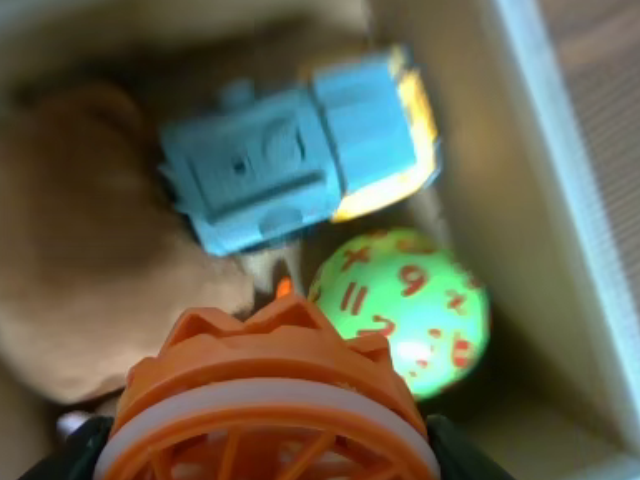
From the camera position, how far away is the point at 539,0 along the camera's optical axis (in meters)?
0.255

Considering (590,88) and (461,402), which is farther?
(590,88)

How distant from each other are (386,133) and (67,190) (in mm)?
98

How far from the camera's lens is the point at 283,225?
170mm

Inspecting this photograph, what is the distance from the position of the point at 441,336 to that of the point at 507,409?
4.9cm

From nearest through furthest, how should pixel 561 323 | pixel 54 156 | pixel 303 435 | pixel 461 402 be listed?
1. pixel 303 435
2. pixel 54 156
3. pixel 561 323
4. pixel 461 402

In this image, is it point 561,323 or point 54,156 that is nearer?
point 54,156

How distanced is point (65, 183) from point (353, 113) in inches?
3.50

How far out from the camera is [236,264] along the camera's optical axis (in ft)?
0.606

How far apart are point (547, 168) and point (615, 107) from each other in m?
0.137

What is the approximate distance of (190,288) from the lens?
0.546 feet

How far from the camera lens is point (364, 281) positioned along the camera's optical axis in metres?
0.185

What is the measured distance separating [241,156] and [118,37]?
0.238 feet

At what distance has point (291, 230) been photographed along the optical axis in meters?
0.172

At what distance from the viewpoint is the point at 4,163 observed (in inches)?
5.59

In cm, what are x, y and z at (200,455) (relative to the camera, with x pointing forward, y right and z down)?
(7.2, -1.6, 3.0)

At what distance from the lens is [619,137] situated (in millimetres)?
265

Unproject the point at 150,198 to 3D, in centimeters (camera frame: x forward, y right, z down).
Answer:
(16.1, -5.2, -1.3)

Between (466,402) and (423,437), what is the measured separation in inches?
6.08

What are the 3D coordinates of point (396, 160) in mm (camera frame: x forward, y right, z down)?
(175, 23, -25)

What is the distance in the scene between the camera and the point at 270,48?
23.3 cm

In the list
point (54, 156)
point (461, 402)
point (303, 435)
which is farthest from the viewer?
point (461, 402)
